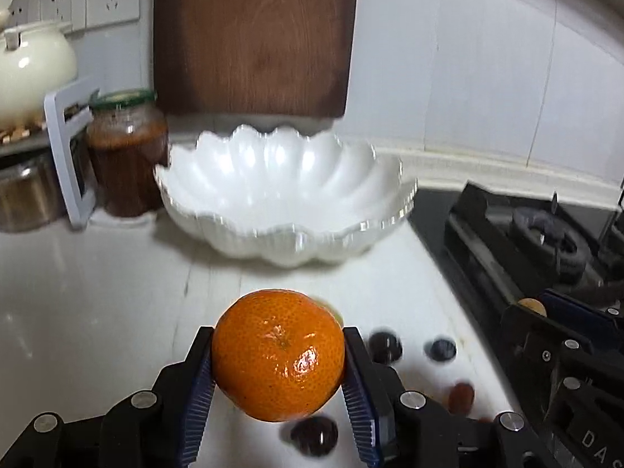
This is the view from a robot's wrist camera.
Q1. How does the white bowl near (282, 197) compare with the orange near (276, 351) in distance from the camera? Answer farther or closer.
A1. Farther.

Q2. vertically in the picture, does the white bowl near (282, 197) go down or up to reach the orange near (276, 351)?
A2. Down.

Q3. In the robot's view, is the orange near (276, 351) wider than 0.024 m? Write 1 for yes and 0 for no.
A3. 1

